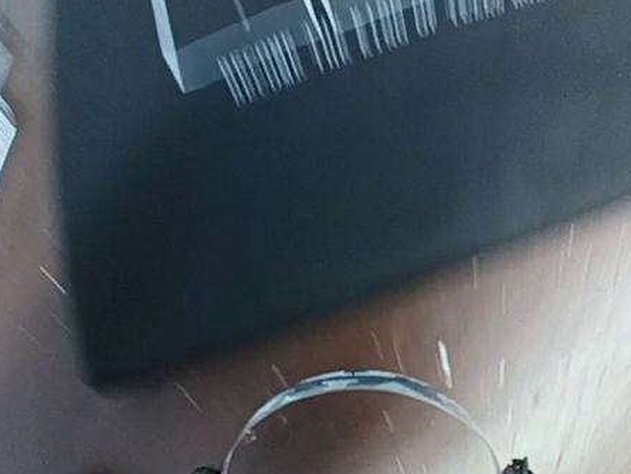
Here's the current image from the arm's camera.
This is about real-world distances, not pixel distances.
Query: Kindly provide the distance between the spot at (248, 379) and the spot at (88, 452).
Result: approx. 0.101 metres
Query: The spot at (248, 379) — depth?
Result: approx. 0.194 metres
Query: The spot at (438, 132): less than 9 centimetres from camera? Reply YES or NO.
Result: NO
